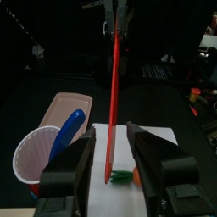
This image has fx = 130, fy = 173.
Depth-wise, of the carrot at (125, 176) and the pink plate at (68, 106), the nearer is the carrot.
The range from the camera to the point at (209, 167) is thirty-seven centimetres.
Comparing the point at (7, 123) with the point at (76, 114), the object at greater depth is the point at (7, 123).
